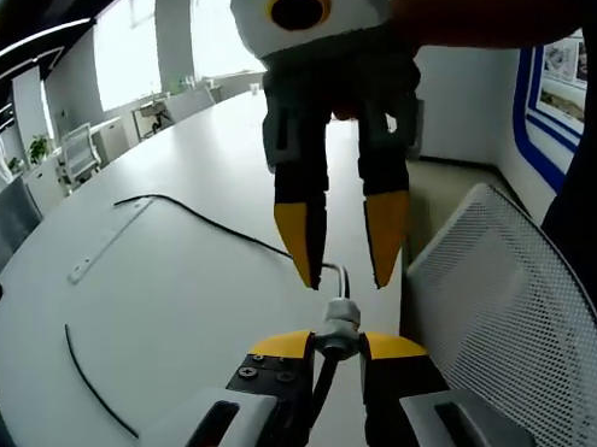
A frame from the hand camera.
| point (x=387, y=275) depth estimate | 0.120 meters. |
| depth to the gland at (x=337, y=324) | 0.119 meters. |
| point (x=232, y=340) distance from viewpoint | 0.277 meters. |
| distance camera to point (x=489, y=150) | 1.929 meters. |
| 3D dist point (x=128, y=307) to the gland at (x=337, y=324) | 0.360 meters. |
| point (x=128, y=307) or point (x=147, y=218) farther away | Point (x=147, y=218). |
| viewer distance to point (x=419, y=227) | 1.571 meters. |
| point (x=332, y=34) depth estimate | 0.099 meters. |
